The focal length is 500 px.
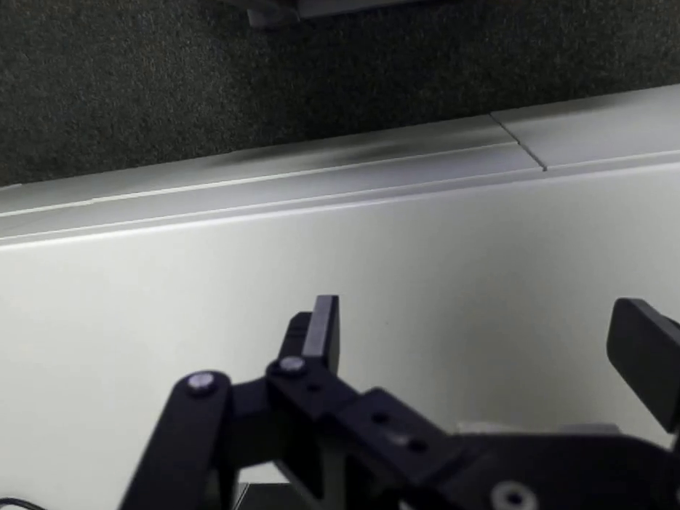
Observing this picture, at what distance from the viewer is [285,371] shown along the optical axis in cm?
11.4

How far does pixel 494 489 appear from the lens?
71mm

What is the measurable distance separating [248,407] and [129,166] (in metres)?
1.514

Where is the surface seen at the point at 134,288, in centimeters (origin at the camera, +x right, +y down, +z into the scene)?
(-18.9, 3.1, 47.6)

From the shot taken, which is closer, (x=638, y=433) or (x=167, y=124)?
(x=638, y=433)

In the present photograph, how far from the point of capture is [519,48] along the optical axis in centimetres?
112.8

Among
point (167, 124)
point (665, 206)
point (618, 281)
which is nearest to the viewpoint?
point (665, 206)

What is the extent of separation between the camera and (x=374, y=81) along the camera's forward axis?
4.057 feet

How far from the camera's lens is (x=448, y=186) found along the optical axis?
0.390m

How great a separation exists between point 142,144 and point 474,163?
122.5cm

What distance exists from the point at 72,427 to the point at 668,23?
1.311 meters

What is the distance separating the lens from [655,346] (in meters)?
0.130

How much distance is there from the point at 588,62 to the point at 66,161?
144.5cm

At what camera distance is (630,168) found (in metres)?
0.350

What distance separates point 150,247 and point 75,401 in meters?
0.208

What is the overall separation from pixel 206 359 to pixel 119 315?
9.2cm

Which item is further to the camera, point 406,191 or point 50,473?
point 50,473

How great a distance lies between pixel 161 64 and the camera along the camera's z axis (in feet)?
4.464

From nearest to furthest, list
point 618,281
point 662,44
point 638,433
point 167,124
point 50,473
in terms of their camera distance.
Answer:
point 618,281 → point 638,433 → point 50,473 → point 662,44 → point 167,124

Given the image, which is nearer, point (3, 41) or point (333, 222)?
point (333, 222)

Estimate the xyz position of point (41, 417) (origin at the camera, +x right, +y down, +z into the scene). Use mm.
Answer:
(-318, 175, 558)

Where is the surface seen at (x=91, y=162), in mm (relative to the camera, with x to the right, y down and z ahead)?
(-721, -270, 1508)

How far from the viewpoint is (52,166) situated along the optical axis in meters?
1.545
